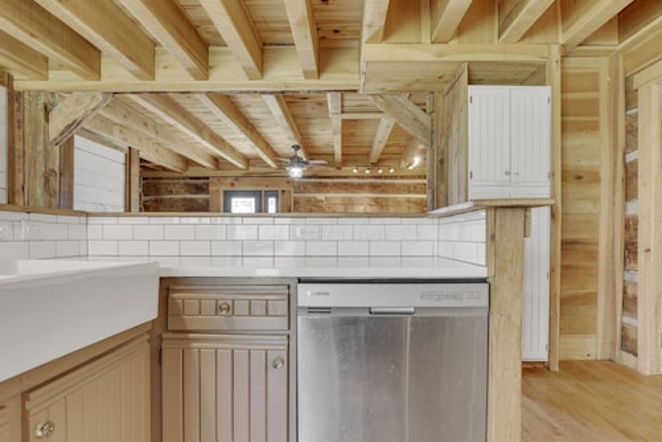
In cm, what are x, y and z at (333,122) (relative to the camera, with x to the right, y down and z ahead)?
(3, -100, 411)

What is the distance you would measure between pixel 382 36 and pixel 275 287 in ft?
5.05

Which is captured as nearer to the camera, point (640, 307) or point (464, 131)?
point (464, 131)

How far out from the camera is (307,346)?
1.36 m

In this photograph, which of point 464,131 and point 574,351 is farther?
point 574,351

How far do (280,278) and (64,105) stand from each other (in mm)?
2115

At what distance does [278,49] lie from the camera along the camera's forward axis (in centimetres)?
263

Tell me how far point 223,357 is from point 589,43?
10.5 ft

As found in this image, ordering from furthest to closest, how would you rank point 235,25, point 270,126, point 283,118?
point 270,126
point 283,118
point 235,25

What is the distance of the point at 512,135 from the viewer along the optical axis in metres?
2.24

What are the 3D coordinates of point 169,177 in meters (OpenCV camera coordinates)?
(-2.67, -0.71, 6.74)

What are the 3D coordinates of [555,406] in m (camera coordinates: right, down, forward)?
(1.26, 1.04, 2.20)

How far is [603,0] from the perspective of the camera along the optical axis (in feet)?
6.55

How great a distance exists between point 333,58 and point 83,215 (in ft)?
5.61

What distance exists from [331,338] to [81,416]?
733mm

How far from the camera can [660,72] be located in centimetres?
258

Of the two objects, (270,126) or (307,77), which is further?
(270,126)

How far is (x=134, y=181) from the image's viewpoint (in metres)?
4.72

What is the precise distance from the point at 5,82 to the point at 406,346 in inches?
109

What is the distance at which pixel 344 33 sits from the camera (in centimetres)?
251

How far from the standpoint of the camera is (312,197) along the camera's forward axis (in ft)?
22.4

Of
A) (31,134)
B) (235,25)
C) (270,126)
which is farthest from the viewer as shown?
(270,126)

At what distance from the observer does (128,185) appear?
15.2 feet
